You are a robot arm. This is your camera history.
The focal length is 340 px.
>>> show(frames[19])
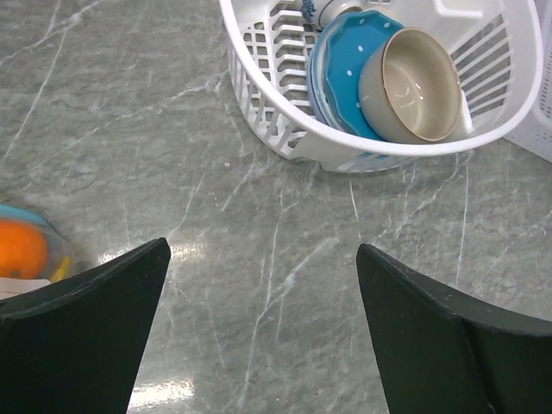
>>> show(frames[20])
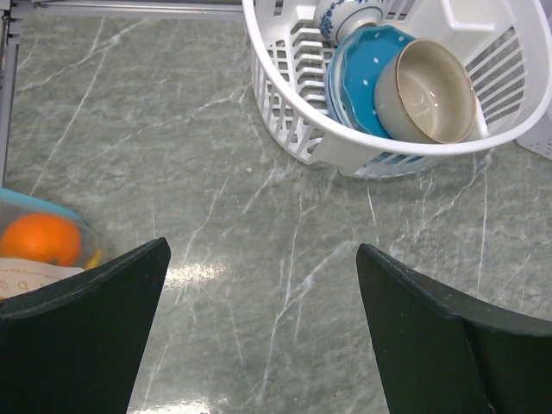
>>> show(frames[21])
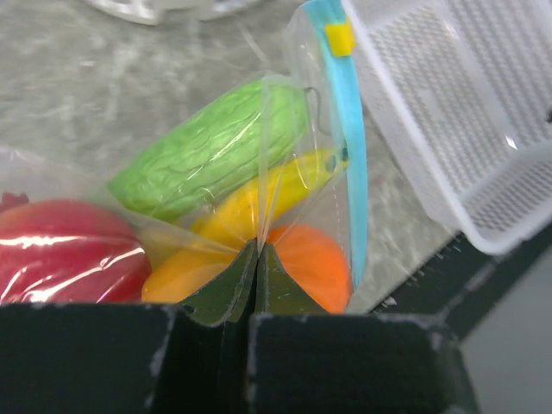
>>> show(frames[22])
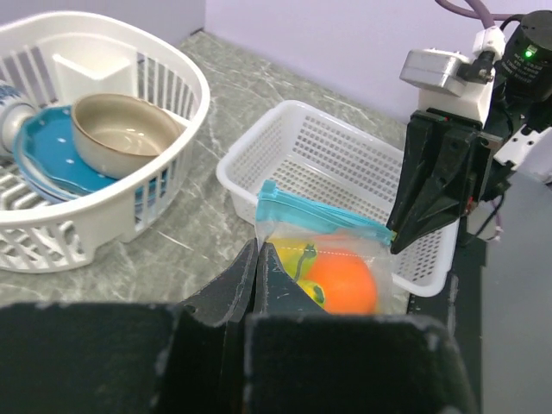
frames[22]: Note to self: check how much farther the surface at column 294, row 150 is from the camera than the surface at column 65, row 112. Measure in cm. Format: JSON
{"answer_cm": 17.5}

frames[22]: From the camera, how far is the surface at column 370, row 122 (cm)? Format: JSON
{"answer_cm": 82.9}

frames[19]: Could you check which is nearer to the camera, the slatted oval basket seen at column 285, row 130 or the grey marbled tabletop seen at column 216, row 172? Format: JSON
{"answer": "slatted oval basket"}

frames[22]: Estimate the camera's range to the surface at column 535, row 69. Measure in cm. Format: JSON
{"answer_cm": 27.5}

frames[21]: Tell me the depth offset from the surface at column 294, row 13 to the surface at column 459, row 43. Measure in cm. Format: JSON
{"answer_cm": 6.8}

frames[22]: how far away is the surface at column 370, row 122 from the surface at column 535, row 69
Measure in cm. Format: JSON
{"answer_cm": 56.3}

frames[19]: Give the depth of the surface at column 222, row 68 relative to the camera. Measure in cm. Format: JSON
{"answer_cm": 50.2}

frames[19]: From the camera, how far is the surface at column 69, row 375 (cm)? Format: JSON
{"answer_cm": 8.1}

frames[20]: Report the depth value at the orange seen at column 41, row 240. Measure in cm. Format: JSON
{"answer_cm": 35.3}

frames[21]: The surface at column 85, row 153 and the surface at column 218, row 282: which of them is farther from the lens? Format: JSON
{"answer": "surface at column 85, row 153"}

